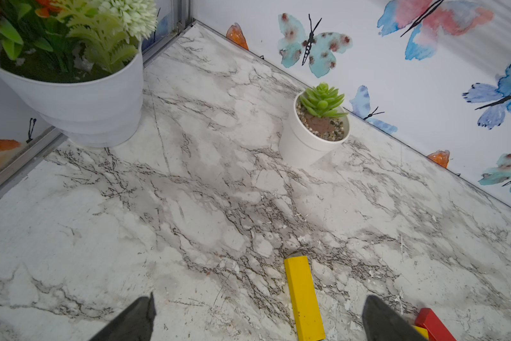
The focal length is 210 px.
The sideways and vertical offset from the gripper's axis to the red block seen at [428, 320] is 10 in right and 8 in down.
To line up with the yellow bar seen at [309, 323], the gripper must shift right.
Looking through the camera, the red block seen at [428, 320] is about 12 in away.
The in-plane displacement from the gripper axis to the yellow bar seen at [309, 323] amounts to 3 in right and 7 in down.
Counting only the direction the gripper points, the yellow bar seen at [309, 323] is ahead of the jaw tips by 4 in.
